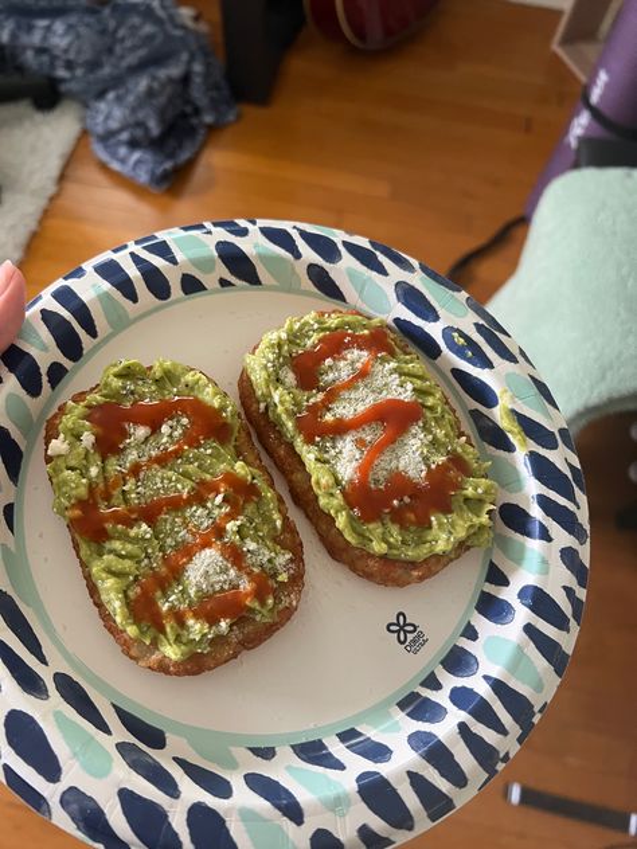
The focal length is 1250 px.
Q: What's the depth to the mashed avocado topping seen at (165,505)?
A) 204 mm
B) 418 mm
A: B
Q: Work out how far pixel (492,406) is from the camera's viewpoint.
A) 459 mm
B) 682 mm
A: A
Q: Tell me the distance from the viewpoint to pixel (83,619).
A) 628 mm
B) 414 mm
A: B
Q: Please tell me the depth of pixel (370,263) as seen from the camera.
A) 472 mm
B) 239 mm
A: A
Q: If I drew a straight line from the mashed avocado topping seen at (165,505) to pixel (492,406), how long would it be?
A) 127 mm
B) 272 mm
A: A
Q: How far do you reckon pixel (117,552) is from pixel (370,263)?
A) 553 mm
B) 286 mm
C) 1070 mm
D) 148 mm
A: D
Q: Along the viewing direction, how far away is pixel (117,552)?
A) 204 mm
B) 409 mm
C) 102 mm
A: B
